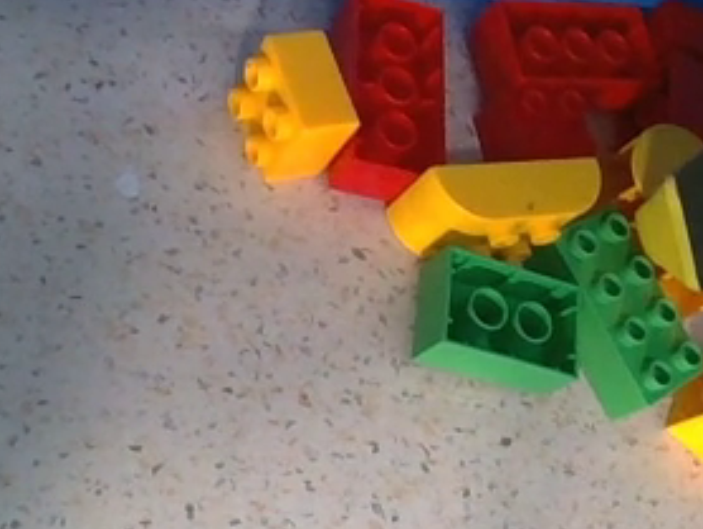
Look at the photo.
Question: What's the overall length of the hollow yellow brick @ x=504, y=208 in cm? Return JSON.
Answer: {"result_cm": 6.4}

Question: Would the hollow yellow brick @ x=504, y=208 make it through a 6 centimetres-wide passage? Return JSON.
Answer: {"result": true}

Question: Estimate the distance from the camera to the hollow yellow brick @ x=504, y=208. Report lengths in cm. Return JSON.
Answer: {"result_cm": 29.4}

